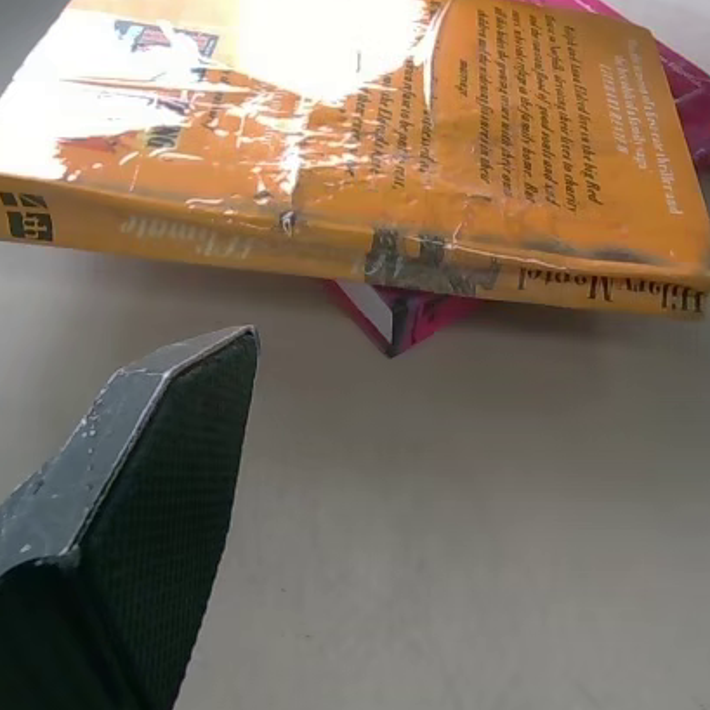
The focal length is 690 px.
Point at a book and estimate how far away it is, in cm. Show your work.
Location: (346, 150)
Edges: (12, 78), (693, 165)
Span in pixels = √((693 - 12)² + (165 - 78)²) = 687 px
Actual span ≈ 22.1 cm
Distance from the camera = focal length × actual span / span in pixels = 690 × 22.1 / 687 = 22.2 cm
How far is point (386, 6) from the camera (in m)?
0.26
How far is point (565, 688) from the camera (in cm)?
17.2
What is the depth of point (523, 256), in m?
0.20
